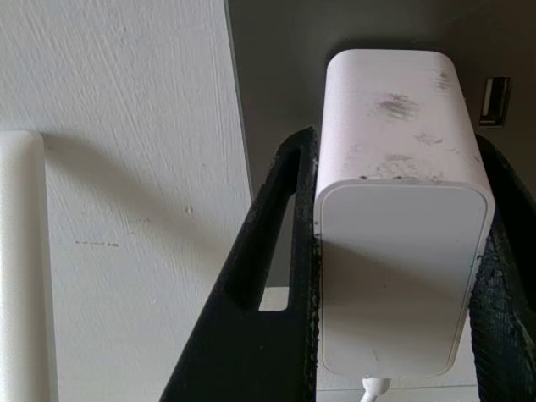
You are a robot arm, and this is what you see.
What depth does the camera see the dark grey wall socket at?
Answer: 4.7 inches.
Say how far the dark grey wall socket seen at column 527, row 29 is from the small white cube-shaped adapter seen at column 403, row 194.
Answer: 2.1 inches.
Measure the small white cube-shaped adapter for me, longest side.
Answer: 2.8 inches.
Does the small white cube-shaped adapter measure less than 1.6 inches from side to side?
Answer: Yes.
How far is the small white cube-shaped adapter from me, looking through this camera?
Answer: 3.6 inches.
